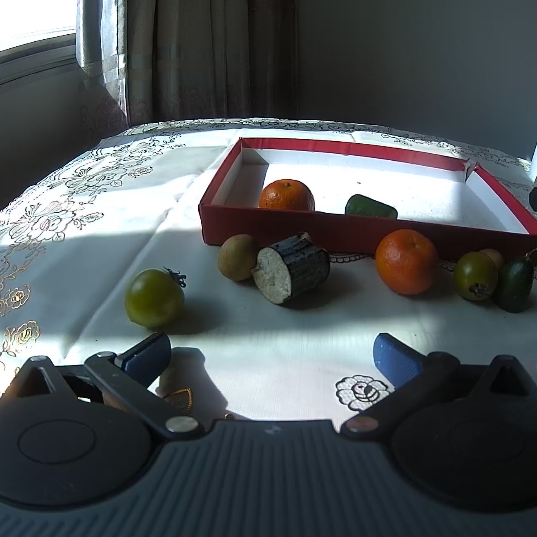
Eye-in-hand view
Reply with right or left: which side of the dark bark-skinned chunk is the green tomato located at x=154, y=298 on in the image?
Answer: Left
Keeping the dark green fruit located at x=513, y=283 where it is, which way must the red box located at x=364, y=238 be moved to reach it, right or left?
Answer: Right
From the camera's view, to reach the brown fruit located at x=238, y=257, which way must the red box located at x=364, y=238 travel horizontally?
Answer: Left
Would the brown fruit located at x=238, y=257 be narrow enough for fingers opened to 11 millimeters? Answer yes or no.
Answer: No
